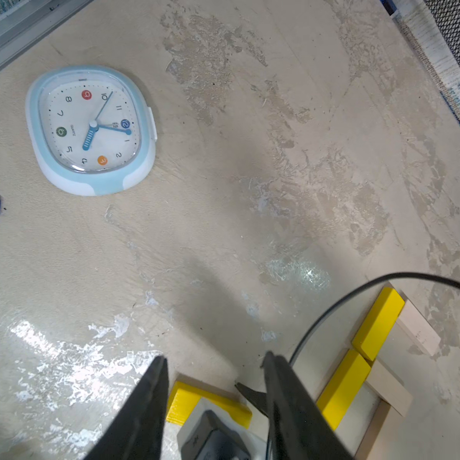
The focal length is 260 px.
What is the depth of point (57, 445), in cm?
22.8
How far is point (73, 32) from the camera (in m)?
0.247
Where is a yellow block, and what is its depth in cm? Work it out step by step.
Pixel: (352, 371)
Endpoints: (329, 381), (354, 396)
Size in the image = sqrt((354 - 329)**2 + (396 - 381)**2) = 29 px
True size ~ 3.6 cm
Depth = focal length * true size / size in the image = 260 * 3.6 / 29 = 32.3 cm
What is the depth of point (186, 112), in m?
0.281
